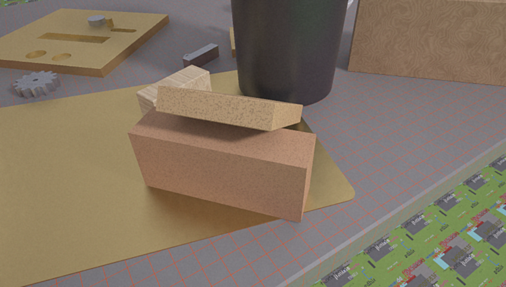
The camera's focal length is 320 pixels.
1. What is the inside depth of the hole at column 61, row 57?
0.3 cm
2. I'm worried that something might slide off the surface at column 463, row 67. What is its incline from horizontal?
90°
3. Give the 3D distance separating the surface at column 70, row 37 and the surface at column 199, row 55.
22.4 cm
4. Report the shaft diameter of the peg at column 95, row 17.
2.6 cm
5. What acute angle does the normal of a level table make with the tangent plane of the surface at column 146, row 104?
0°
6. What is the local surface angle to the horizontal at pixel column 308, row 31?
88°
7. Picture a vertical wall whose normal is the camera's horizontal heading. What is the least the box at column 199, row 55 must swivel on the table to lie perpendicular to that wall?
37°
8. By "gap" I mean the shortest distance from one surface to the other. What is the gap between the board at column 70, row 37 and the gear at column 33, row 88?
1.4 cm
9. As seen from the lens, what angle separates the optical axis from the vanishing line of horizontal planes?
40°
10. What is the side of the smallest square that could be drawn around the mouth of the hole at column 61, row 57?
2.3 cm
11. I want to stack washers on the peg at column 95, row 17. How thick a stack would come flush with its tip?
0.9 cm
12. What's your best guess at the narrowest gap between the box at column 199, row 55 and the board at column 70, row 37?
9.1 cm
